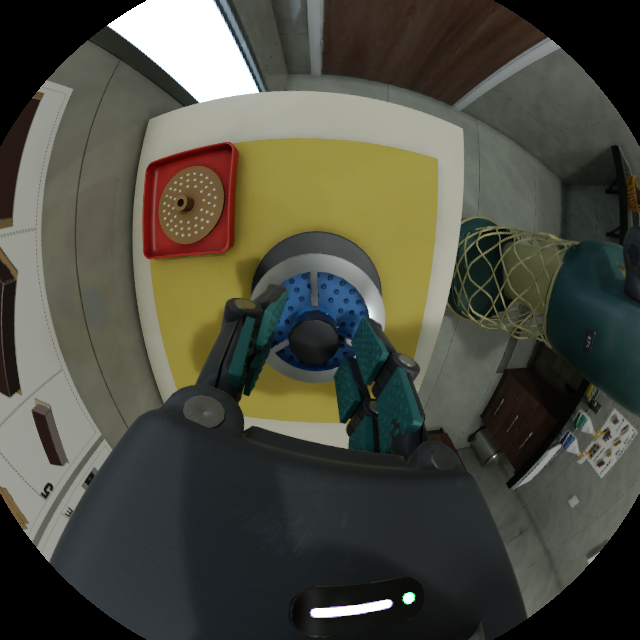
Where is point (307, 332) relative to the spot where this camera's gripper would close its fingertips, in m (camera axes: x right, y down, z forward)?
(-0.003, -0.010, 0.006)

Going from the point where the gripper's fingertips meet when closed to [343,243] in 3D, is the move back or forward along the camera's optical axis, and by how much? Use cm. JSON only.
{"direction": "forward", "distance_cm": 8.3}

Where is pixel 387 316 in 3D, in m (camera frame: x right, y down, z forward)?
(0.080, -0.004, 0.252)

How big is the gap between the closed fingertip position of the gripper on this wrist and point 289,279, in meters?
0.058

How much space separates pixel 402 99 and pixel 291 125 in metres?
1.221

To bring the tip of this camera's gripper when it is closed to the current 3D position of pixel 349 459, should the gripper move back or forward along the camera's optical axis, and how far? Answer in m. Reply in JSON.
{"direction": "back", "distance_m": 0.088}

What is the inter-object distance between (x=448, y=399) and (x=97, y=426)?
72.07 inches

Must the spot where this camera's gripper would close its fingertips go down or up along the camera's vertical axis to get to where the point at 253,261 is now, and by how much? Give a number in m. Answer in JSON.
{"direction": "up", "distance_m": 0.082}

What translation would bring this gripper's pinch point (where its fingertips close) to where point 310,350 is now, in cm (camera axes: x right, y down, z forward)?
(-0.2, 0.2, 1.1)

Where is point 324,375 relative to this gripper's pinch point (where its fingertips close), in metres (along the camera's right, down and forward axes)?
(0.008, 0.029, 0.052)

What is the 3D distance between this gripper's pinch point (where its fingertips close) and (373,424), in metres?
0.056

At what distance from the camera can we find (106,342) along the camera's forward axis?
19.3cm

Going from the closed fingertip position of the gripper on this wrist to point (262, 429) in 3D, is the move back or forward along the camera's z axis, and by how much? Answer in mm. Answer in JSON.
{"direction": "back", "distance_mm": 87}

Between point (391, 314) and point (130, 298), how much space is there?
1.205 feet

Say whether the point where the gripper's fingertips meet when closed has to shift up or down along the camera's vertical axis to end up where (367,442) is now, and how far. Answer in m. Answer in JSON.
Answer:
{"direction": "down", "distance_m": 0.034}

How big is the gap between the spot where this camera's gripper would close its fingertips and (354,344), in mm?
27

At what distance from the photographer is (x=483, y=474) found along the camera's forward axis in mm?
1303

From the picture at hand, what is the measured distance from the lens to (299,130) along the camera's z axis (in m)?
0.181

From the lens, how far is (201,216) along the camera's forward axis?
0.201 m

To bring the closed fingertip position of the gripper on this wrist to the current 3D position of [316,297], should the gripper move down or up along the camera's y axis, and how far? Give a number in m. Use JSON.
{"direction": "up", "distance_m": 0.033}
